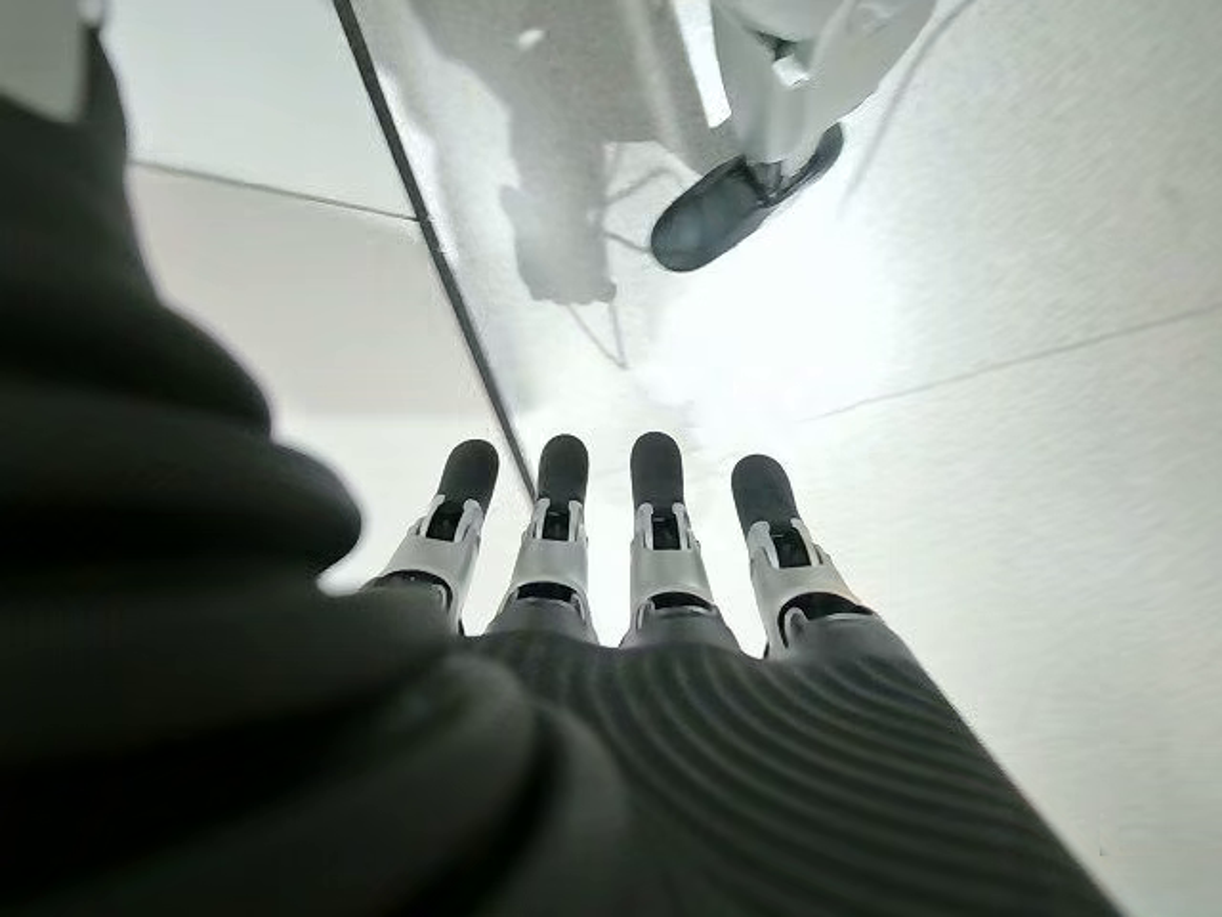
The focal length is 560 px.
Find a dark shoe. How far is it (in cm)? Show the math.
Pixel: (722, 209)
Opposite edges: (726, 163), (766, 216)
Apparent span = √((766 - 726)² + (216 - 163)²) = 66 px
Physical span ≈ 5.4 cm
Distance = focal length × physical span / apparent span = 560 × 5.4 / 66 = 45.8 cm
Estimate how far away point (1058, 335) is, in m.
0.465
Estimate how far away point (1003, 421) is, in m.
0.498
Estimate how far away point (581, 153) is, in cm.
51.0
